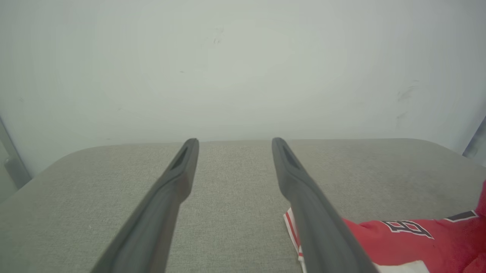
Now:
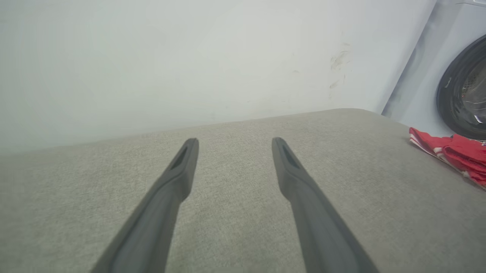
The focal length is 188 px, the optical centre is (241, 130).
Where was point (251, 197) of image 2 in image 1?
[313, 178]
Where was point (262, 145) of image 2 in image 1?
[324, 153]
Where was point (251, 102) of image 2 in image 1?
[319, 123]
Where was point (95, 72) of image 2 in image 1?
[221, 99]
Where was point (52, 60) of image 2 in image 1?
[201, 91]
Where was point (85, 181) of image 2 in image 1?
[227, 157]
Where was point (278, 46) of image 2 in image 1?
[346, 80]
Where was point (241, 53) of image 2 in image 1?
[314, 86]
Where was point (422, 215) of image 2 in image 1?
[436, 212]
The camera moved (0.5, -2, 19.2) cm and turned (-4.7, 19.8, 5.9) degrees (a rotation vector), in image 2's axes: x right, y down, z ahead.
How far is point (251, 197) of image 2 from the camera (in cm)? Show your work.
In image 1: (313, 178)
Lens distortion: small
Corrected for the turn = (313, 178) rotated by (4.7, -19.8, -5.9) degrees = (248, 155)
Parallax in y = 155 - 197 = -42 px
Pixels from centre = 155 - 130 = 25 px
Depth = (focal length * move down - pixels from centre * move ahead) / parallax = (188 * (-2) - 25 * 19.2) / (-42) = (-376 - 480) / (-42) = -856 / (-42) = 20.4 cm
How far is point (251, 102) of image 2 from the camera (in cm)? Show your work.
In image 1: (319, 123)
Lens distortion: small
Corrected for the turn = (319, 123) rotated by (4.7, -19.8, -5.9) degrees = (249, 104)
Parallax in x = 249 - 251 = -2 px, too small to triangulate
Depth: about 57.5 cm
